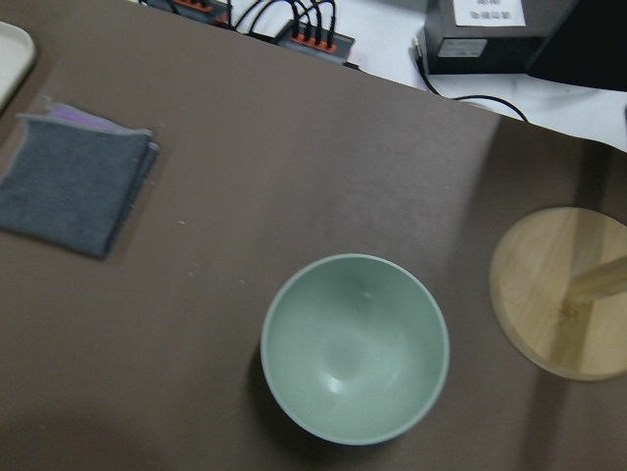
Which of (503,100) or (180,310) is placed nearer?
(180,310)

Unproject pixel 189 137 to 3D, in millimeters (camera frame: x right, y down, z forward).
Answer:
(-121, -93, 439)

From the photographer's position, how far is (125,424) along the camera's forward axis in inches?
14.20

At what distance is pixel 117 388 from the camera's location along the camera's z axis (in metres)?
0.369

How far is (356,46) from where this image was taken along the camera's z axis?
1.909 feet

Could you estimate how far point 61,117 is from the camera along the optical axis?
433 mm

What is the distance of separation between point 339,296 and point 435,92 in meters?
0.329

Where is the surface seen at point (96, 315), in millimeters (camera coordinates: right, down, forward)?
(-187, 70, 387)

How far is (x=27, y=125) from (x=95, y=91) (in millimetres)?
70

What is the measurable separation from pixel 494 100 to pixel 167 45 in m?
0.389

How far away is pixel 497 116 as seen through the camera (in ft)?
1.465

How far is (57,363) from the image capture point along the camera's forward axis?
0.375m

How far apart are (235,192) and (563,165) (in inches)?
12.27

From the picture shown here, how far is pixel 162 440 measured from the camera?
1.173ft

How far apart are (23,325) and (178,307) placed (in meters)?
0.132

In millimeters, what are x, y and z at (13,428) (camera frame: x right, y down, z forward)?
(-241, 155, 360)

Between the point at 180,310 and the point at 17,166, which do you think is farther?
the point at 17,166

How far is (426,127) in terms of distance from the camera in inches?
17.42

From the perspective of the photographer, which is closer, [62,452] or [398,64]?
[62,452]

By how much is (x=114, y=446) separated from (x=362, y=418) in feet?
0.646

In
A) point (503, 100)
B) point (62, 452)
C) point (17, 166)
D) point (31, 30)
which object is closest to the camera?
point (62, 452)

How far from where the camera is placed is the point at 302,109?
0.449 meters

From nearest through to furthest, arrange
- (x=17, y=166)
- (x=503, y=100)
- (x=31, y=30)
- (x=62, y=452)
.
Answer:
1. (x=62, y=452)
2. (x=17, y=166)
3. (x=31, y=30)
4. (x=503, y=100)
